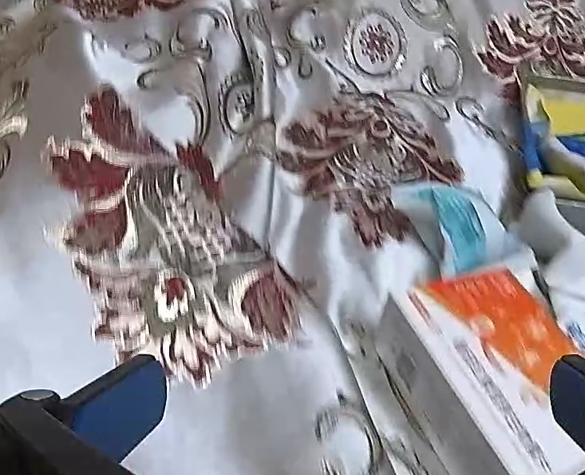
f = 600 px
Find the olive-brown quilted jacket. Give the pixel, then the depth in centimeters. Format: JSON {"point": null, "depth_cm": null}
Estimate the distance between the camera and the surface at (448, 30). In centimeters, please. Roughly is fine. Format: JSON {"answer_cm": 59}
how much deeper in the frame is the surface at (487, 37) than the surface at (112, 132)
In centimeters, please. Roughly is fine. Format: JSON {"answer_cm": 32}
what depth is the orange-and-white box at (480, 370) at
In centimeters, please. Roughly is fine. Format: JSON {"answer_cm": 26}
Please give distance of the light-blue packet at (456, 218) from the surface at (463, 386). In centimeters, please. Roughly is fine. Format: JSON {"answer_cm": 14}
